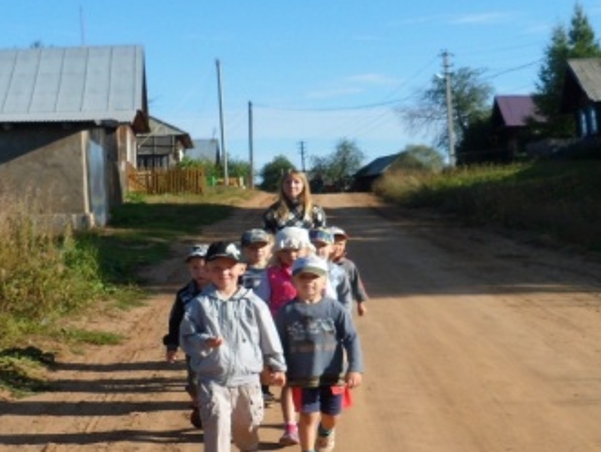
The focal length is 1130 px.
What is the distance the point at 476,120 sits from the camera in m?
73.1

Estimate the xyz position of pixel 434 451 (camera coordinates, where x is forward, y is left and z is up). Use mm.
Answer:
(6953, -820, -1376)

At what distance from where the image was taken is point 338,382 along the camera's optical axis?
6.64 metres

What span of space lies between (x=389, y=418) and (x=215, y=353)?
1.93 meters

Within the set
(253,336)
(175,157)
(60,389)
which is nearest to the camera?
(253,336)

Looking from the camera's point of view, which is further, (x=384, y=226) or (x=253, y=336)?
(x=384, y=226)

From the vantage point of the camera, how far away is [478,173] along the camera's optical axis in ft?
143

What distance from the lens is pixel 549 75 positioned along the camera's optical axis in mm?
64979

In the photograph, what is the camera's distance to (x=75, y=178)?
77.8ft

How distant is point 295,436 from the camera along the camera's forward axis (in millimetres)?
7217

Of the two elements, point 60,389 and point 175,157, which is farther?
point 175,157

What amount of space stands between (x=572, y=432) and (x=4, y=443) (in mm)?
3665

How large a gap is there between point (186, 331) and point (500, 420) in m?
2.39

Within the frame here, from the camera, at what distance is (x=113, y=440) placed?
24.3 ft

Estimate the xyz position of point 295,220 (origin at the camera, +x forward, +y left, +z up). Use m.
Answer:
(8.16, 0.04, 0.04)

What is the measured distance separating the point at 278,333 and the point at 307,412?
19.6 inches

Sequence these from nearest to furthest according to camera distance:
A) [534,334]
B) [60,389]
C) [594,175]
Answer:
[60,389]
[534,334]
[594,175]

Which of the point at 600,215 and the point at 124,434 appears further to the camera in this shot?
the point at 600,215

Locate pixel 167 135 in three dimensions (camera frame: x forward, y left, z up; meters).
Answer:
(59.92, 7.02, 4.80)

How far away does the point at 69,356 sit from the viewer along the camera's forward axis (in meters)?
10.3

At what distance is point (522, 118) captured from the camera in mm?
66231

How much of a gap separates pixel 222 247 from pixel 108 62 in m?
34.2

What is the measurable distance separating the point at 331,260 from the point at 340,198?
39.2 metres
